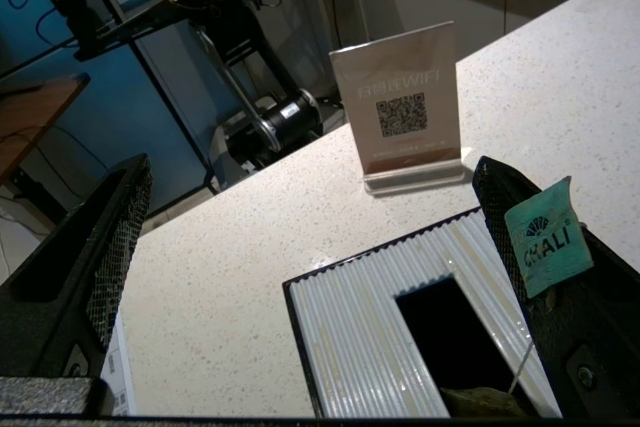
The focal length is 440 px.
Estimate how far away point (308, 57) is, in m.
1.872
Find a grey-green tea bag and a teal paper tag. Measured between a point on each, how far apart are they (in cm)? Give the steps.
Grey-green tea bag: pixel (478, 401), depth: about 17.0 cm
Teal paper tag: pixel (547, 239), depth: about 9.1 cm
Difference across the image: about 7.6 cm
Depth difference = 17.0 - 9.1 = 7.9 cm
Distance = sqrt(difference across the image^2 + depth difference^2) = sqrt(7.6^2 + 7.9^2) = 11.0 cm
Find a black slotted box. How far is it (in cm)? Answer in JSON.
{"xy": [358, 332], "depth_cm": 20.3}
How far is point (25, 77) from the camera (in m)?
1.396
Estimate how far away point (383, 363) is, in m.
0.190
